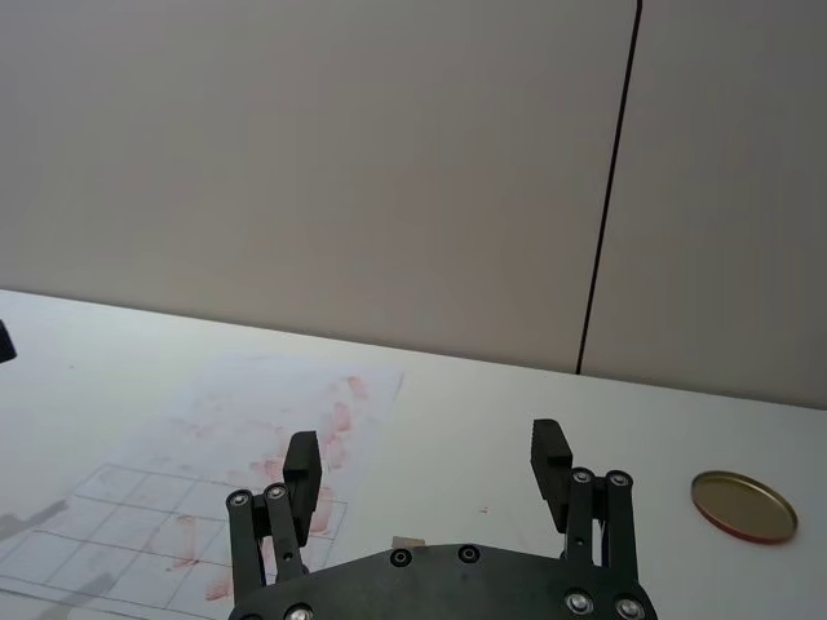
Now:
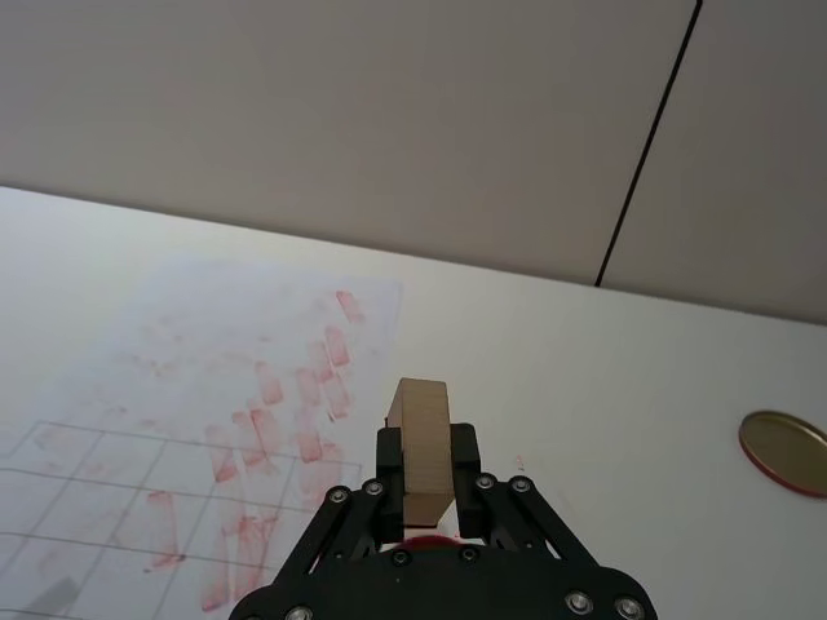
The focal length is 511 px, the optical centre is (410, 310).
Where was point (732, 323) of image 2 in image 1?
[699, 403]
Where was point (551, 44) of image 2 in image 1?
[507, 181]
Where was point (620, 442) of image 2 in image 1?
hidden
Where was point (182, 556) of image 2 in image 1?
[197, 561]
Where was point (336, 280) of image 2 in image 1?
[348, 369]
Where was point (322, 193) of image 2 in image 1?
[341, 300]
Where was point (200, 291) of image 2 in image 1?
[238, 376]
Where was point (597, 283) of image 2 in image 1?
[577, 371]
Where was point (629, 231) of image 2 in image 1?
[595, 324]
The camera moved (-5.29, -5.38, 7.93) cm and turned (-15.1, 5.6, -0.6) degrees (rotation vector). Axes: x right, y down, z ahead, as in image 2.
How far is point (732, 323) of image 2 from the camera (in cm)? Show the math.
Same point in image 1: (699, 403)
Lens distortion: small
With the camera's turn undone = (699, 403) rotated by (15.1, -5.6, 0.6) degrees = (633, 269)
Disparity in x = 633 - 732 = -99 px
Pixels from centre = 633 - 410 = 223 px
Depth = (focal length × move right - pixels from centre × move ahead) / disparity = (511 × (-5.29) - 223 × 7.93) / (-99) = (-2703.19 - 1768.39) / (-99) = -4471.58 / (-99) = 45.2 cm
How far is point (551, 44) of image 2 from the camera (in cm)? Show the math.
Same point in image 1: (507, 181)
Lens distortion: small
With the camera's turn undone = (507, 181) rotated by (15.1, -5.6, 0.6) degrees = (466, 28)
Disparity in x = 466 - 551 = -85 px
Pixels from centre = 466 - 410 = 56 px
Depth = (focal length × move right - pixels from centre × move ahead) / disparity = (511 × (-5.29) - 56 × 7.93) / (-85) = (-2703.19 - 444.08) / (-85) = -3147.27 / (-85) = 37.0 cm
